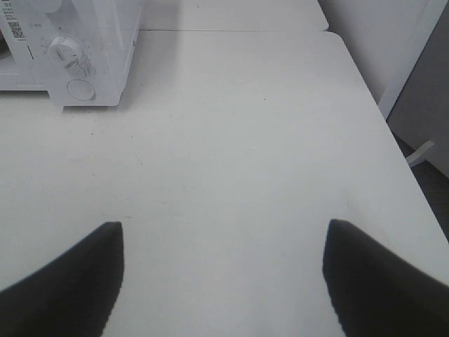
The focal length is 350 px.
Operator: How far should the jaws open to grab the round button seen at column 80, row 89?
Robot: 3.6 centimeters
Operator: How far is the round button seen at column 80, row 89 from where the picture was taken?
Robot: 48.9 centimeters
